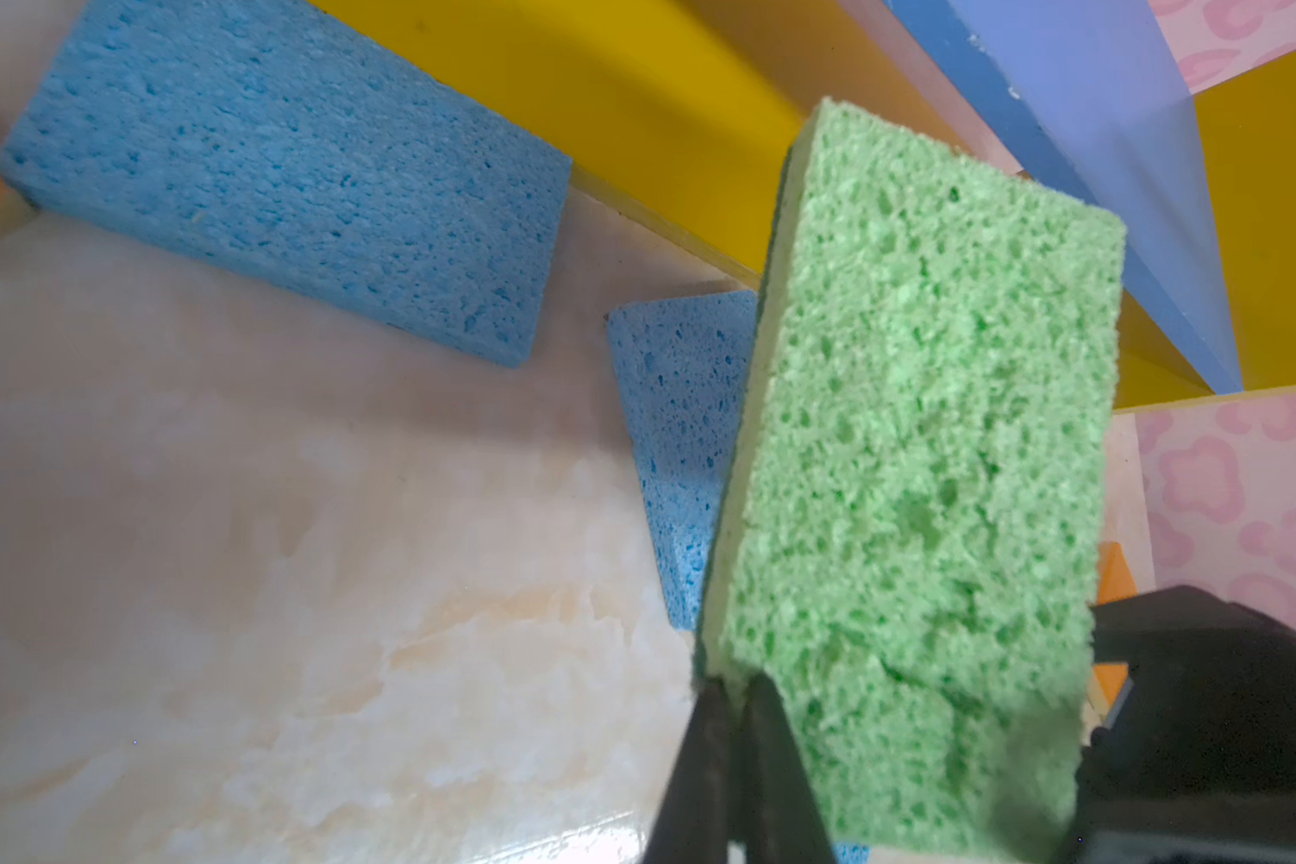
Q1. Work out whether the green sponge at (906,540) or the blue sponge at (222,127) is the more distant one. Reply in plain English.
A1. As for the green sponge at (906,540) and the blue sponge at (222,127), the farther away is the blue sponge.

Q2. The blue sponge at (222,127): how wide? Reply in plain English.
A2. The true width of the blue sponge at (222,127) is 7.7 cm.

Q3. would the green sponge at (906,540) be more than 4 cm across
Return a boolean.
A3. true

